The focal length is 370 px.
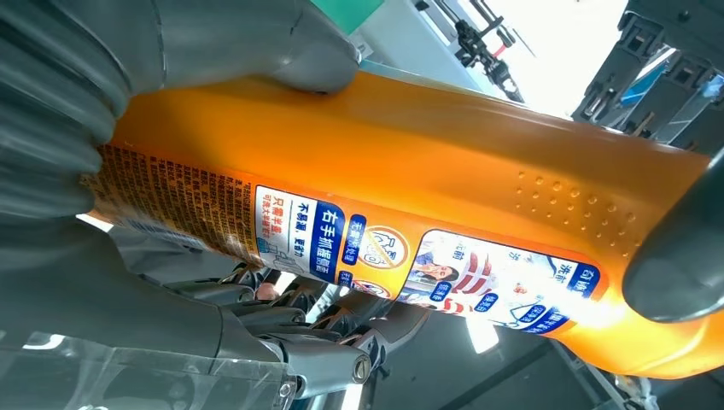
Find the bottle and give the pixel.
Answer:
[426, 155]

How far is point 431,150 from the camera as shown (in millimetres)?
119

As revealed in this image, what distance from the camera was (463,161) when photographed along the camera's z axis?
119 millimetres

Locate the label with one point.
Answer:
(410, 257)

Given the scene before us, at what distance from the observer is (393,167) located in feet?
0.392

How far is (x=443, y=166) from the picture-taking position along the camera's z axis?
0.120 m

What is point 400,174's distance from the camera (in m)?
0.120
